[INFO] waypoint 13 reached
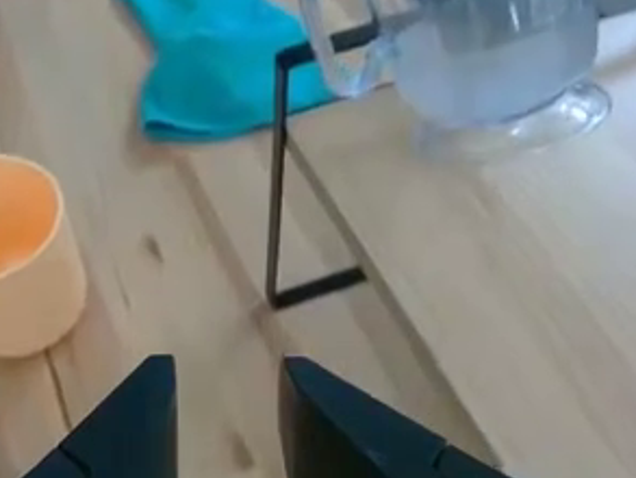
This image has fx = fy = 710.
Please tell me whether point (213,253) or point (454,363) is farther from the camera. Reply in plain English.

Farther: point (213,253)

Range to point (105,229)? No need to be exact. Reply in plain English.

The camera is 18 inches from point (105,229).

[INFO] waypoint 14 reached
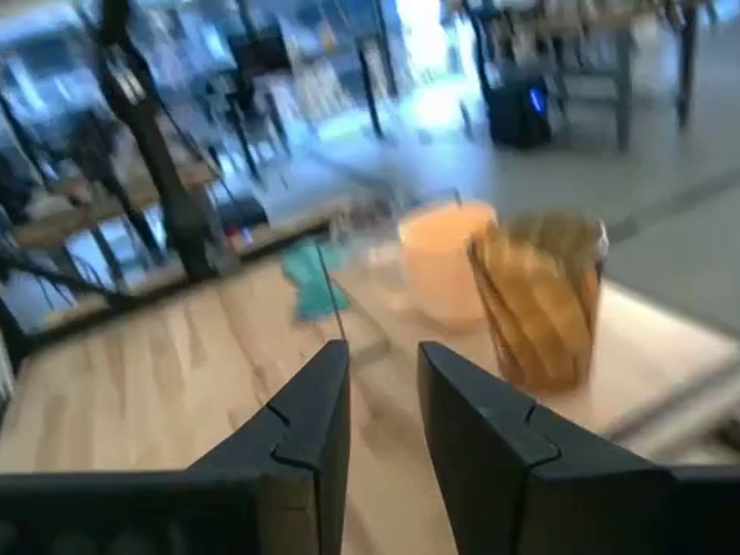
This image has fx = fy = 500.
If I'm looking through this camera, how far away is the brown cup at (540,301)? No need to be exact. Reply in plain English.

13 inches.

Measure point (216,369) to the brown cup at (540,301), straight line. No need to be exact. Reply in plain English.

I get 22 inches.

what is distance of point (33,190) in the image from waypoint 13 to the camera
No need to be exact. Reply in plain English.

Looks like 14 inches.

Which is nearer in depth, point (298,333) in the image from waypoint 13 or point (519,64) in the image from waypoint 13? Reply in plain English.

That would be point (519,64) in the image from waypoint 13.

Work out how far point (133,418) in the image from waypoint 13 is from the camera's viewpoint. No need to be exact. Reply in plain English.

I'd estimate 3 inches.

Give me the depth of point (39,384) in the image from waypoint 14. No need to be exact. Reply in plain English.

Point (39,384) in the image from waypoint 14 sits about 32 inches away.

